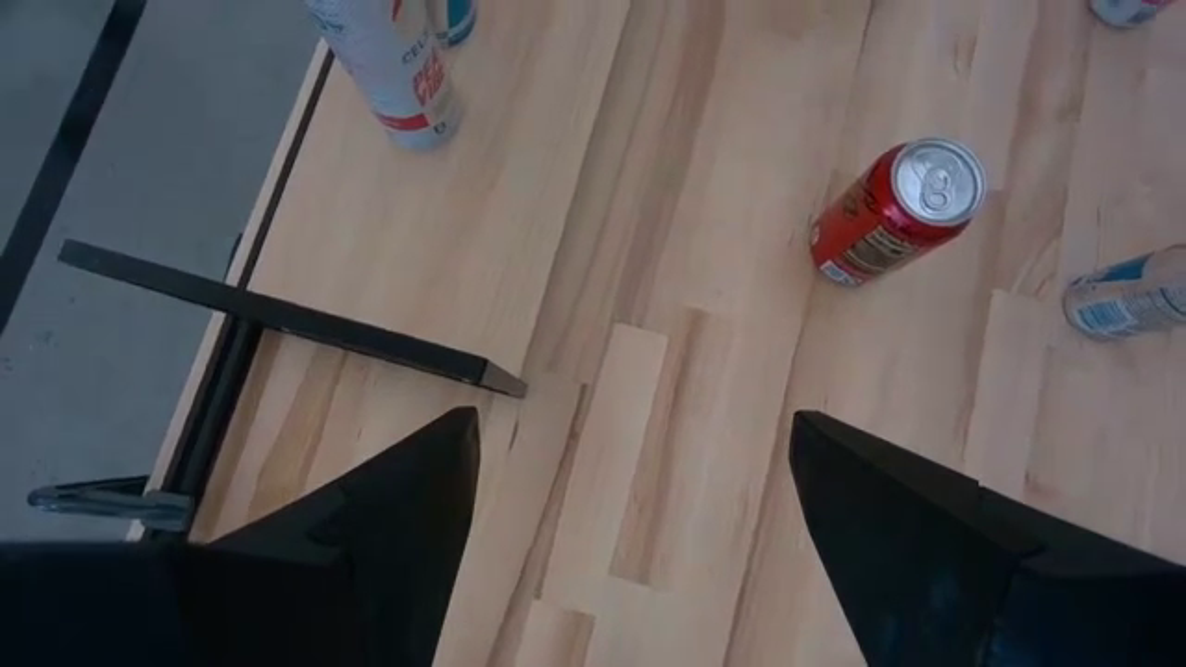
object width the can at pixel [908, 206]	6.1 centimeters
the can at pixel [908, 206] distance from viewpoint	34.0 centimeters
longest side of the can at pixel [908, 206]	12.2 centimeters
